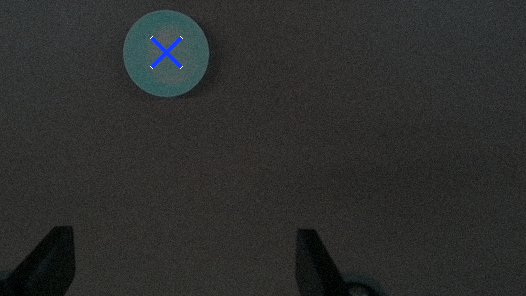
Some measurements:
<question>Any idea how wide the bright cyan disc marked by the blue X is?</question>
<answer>12.2 centimetres</answer>
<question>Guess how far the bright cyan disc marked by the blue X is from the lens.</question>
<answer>56.6 centimetres</answer>
